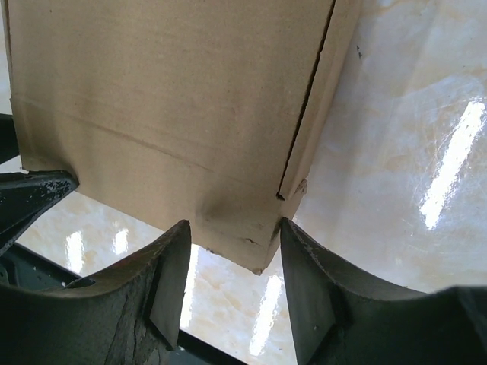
measured fingertip distance to the box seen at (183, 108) (inches) ... 2.4
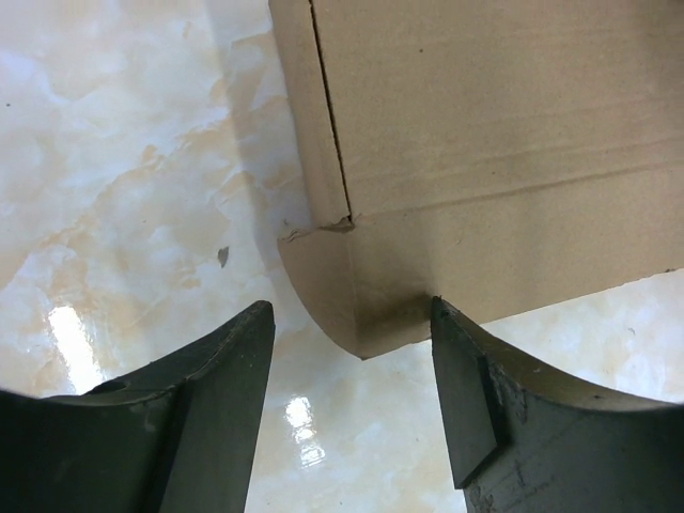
measured fingertip distance to the box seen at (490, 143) (inches) ... 2.9
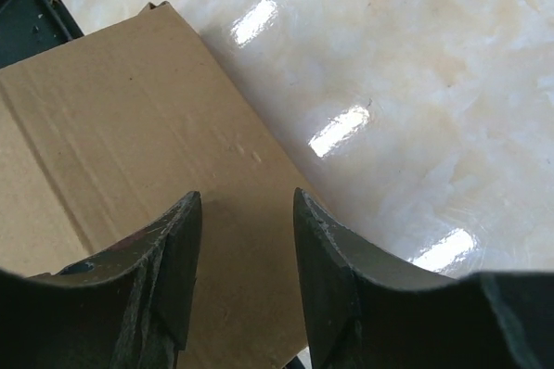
measured fingertip distance to the cardboard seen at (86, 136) (inches) ... 2.8
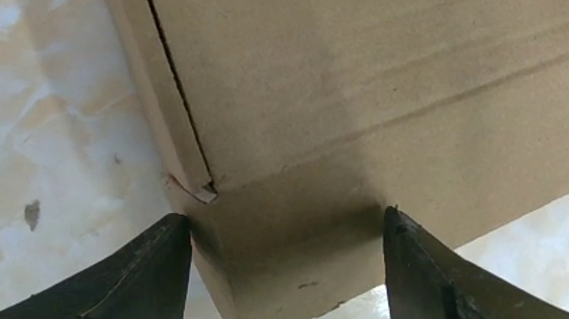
measured fingertip distance to the box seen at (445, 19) (inches) ... 2.7
